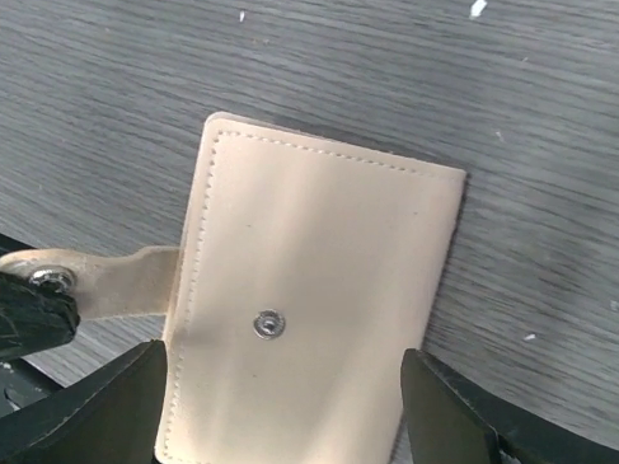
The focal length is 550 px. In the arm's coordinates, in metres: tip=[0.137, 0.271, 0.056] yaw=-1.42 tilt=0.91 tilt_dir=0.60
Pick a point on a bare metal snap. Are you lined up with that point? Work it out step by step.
Bare metal snap: at (265, 324)
Going straight down, the gripper lands at: (298, 353)
Gap right in the picture: about -0.008 m
Gap up in the picture: about 0.008 m
Picture right, in the arm's axes = (cos(yaw), sin(yaw)) = (cos(-1.42), sin(-1.42)) = (0.150, -0.989)
Picture up, in the arm's axes = (-sin(yaw), cos(yaw)) = (0.989, 0.150)
Move = gap right * picture right + gap up * picture up = -0.008 * (0.150, -0.989) + 0.008 * (0.989, 0.150) = (0.007, 0.009) m
Target = tip + move = (0.137, 0.271) + (0.007, 0.009) = (0.144, 0.280) m
Length of the move = sqrt(0.007^2 + 0.009^2) = 0.011 m
Lined up (within 0.02 m)? 0.011 < 0.02, so yes
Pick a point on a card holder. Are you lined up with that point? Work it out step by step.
Card holder: at (332, 247)
Going straight down, the gripper lands at: (298, 353)
Gap right in the picture: about 0.009 m
Gap up in the picture: about 0.030 m
Picture right, in the arm's axes = (cos(yaw), sin(yaw)) = (cos(-1.42), sin(-1.42)) = (0.150, -0.989)
Picture up, in the arm's axes = (-sin(yaw), cos(yaw)) = (0.989, 0.150)
Move = gap right * picture right + gap up * picture up = 0.009 * (0.150, -0.989) + 0.030 * (0.989, 0.150) = (0.031, -0.004) m
Target = tip + move = (0.137, 0.271) + (0.031, -0.004) = (0.168, 0.267) m
Length of the move = sqrt(0.031^2 + (-0.004)^2) = 0.031 m
Lined up (within 0.02 m)? 0.031 >= 0.02, so no
